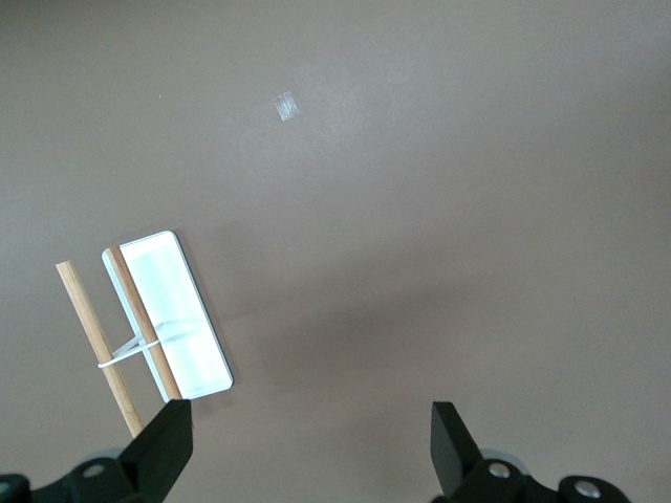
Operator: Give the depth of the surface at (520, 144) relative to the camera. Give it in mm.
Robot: 510 millimeters
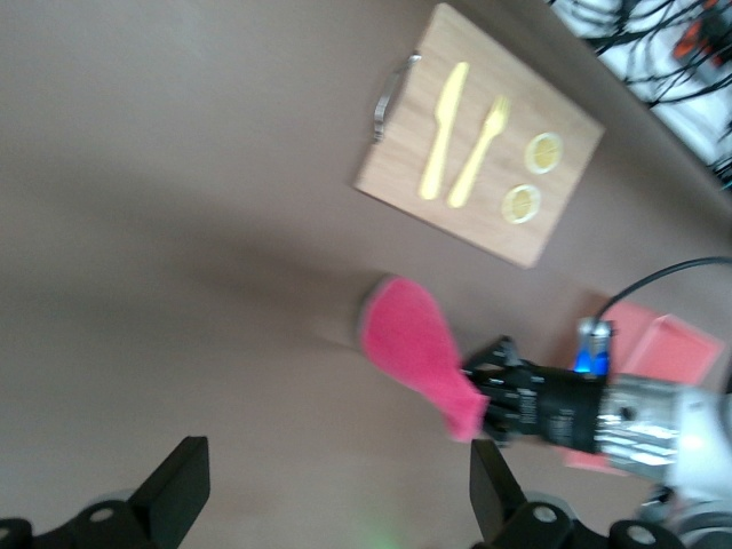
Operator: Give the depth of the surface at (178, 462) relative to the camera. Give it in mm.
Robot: 130 millimeters
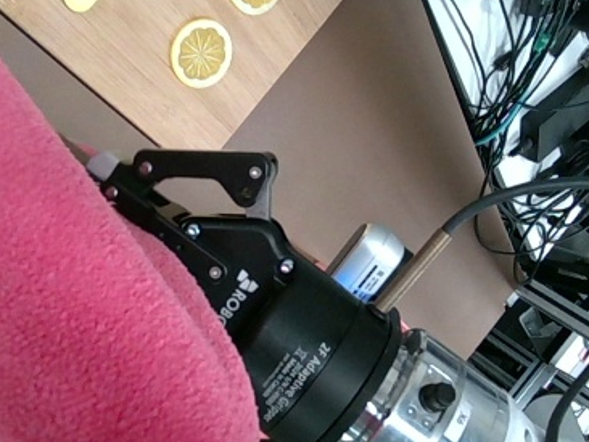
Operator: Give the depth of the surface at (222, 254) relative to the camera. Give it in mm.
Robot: 259 millimeters
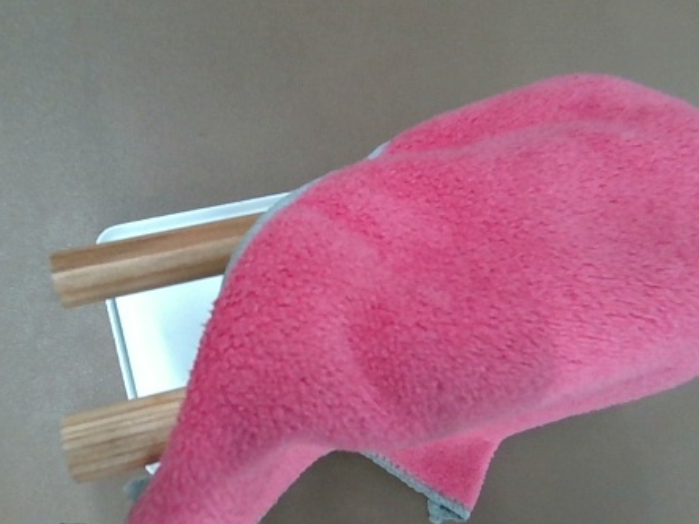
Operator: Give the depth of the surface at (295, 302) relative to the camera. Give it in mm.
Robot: 123 millimeters
